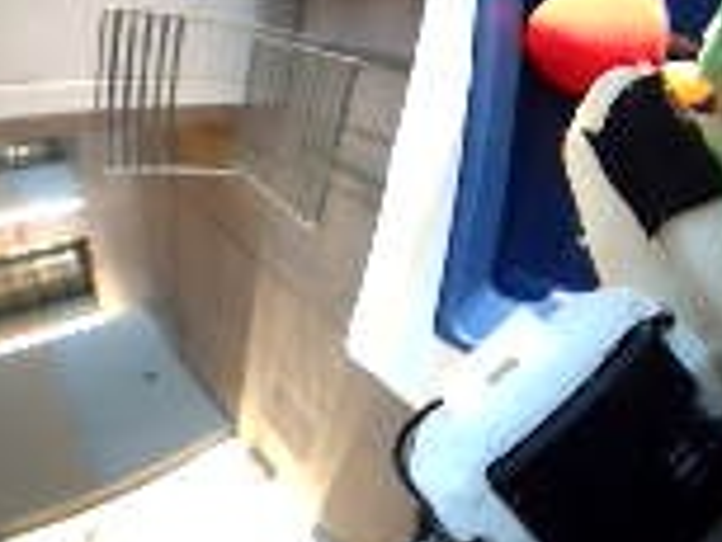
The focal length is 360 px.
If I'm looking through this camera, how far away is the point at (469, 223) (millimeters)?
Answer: 200 mm from the camera.
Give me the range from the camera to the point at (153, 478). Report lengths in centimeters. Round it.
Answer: About 265 cm.
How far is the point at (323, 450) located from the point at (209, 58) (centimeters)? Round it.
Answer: approx 223 cm
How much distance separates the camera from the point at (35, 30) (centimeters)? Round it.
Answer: Approximately 59 cm.
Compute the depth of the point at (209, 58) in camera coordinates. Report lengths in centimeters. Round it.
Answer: 104 cm or so.
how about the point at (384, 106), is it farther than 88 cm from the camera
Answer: yes
